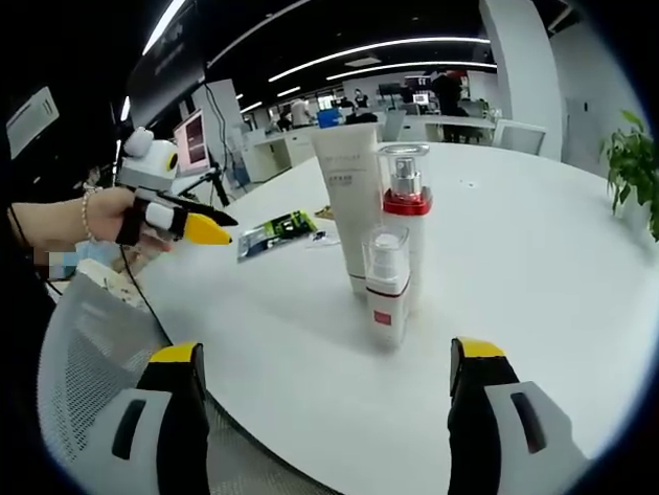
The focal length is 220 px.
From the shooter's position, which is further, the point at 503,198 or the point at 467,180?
the point at 467,180

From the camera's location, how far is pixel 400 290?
0.478 feet

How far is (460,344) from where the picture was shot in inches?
3.25

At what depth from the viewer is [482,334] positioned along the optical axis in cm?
17.4

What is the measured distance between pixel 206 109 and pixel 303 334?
4940mm

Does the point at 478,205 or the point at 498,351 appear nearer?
the point at 498,351

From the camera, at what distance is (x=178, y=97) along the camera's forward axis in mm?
487

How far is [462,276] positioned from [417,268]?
11.2 cm

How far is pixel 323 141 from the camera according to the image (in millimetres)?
175

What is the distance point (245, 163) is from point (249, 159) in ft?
0.471

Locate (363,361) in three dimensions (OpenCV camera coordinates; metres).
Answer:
(0.033, 0.110, 0.191)

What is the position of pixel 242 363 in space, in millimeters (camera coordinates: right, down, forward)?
(-97, 130, 210)

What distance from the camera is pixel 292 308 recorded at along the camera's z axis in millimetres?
268

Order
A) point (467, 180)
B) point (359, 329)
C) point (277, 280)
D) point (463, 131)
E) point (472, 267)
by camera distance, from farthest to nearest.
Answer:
point (463, 131) → point (467, 180) → point (277, 280) → point (472, 267) → point (359, 329)

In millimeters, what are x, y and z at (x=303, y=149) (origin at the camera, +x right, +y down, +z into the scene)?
(-342, -1322, 2758)

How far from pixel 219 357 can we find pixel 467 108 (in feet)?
13.366

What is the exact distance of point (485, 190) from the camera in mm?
415

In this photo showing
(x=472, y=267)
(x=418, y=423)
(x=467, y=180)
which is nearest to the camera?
(x=418, y=423)

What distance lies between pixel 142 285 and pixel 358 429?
1.830ft

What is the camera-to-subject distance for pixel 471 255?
268mm

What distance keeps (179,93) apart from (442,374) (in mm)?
924

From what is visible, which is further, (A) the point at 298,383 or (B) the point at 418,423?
(A) the point at 298,383

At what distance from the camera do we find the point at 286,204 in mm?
570
